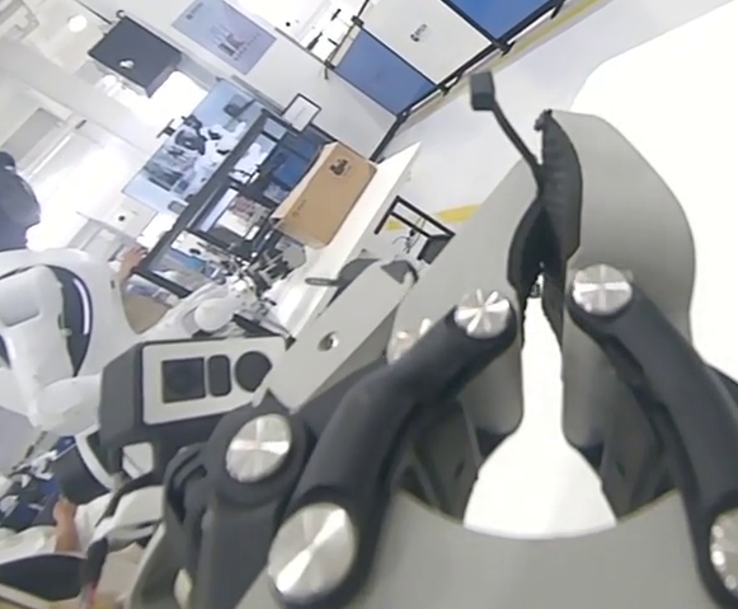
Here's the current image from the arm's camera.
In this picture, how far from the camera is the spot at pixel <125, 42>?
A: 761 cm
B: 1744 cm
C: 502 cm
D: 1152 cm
C
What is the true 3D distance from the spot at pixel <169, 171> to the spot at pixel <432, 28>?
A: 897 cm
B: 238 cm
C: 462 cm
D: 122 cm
B
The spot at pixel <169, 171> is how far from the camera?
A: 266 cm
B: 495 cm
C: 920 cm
B
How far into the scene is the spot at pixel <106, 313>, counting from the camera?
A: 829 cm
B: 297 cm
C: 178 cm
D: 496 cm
C
